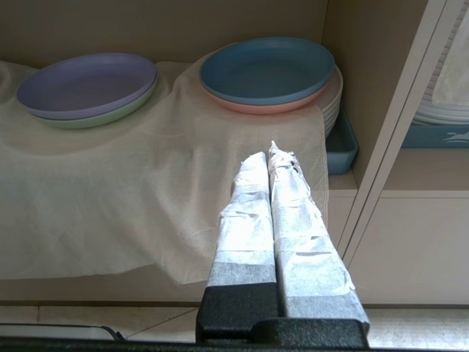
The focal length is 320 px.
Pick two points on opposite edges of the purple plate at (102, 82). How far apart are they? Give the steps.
Physical span ≈ 18.7 cm
Endpoints: (19, 101), (155, 70)
Span in the image = √((155 - 19)² + (101 - 70)²) = 139 px
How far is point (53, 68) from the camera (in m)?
0.50
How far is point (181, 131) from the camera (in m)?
0.42
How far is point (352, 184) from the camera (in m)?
0.44
